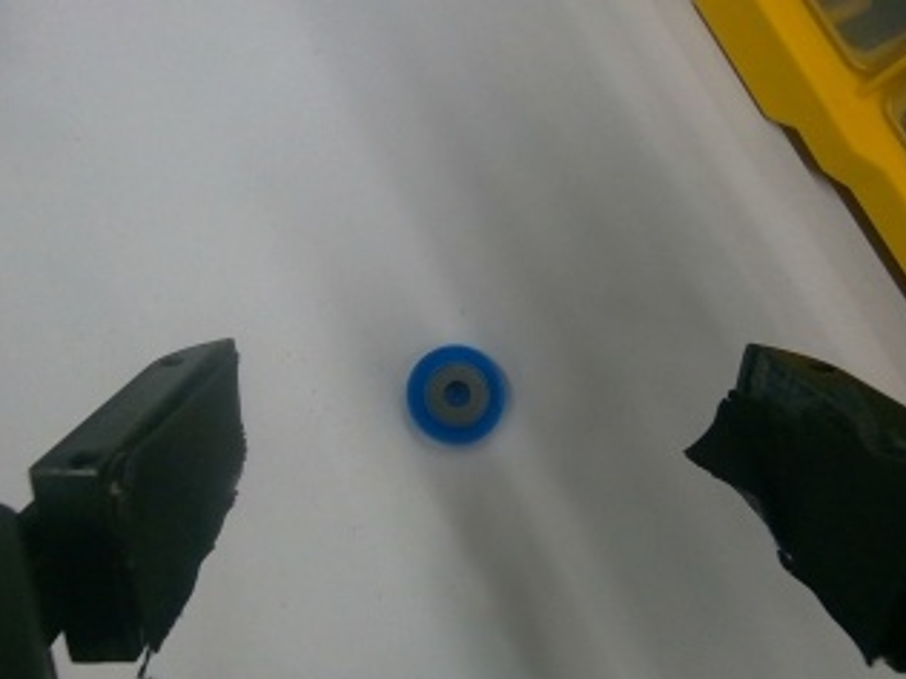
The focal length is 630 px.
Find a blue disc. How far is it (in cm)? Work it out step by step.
Pixel: (457, 382)
Opposite edges: (408, 393), (506, 393)
Size in pixels = 506 - 408 = 98 px
Physical size ≈ 2.9 cm
Distance from the camera = focal length * physical size / size in pixels = 630 * 2.9 / 98 = 18.6 cm
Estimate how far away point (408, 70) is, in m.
0.20
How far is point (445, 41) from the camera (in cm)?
20.6
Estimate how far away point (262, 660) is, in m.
0.18
